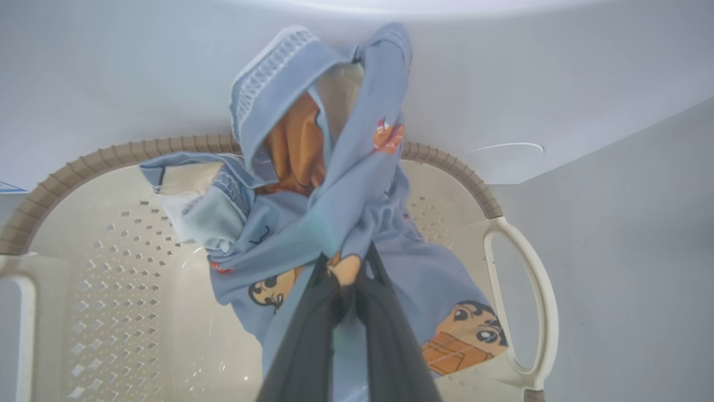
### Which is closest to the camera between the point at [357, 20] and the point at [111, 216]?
The point at [357, 20]

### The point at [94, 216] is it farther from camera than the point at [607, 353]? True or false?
False

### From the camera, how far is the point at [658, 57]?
14.7 centimetres

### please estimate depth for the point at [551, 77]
15.6 centimetres

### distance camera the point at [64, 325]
17.4 centimetres

